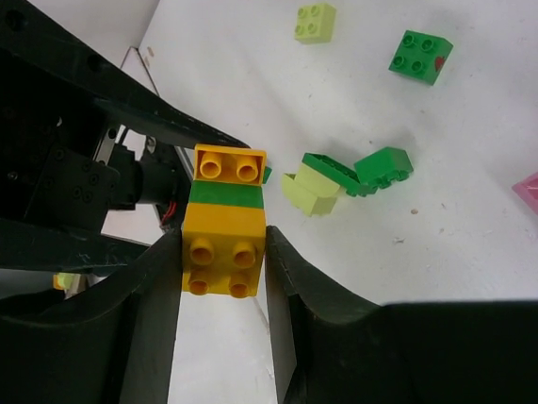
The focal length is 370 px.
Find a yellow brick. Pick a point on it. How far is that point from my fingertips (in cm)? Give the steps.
Where the fingertips would meet: pixel (225, 234), depth ≈ 14.9 cm
Yellow brick: pixel (222, 245), depth ≈ 13.9 cm
Ahead = object depth − fingertip depth = 13.9 − 14.9 = -1.0 cm
Right of the fingertips ≈ -0.1 cm
Down from the fingertips ≈ 0.3 cm
Total distance = √(ahead² + right² + down²) = √((-1.0)² + (-0.1)² + 0.3²) = 1.0 cm
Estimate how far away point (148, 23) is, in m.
0.667
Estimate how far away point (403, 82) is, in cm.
30.4
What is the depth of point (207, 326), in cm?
49.3
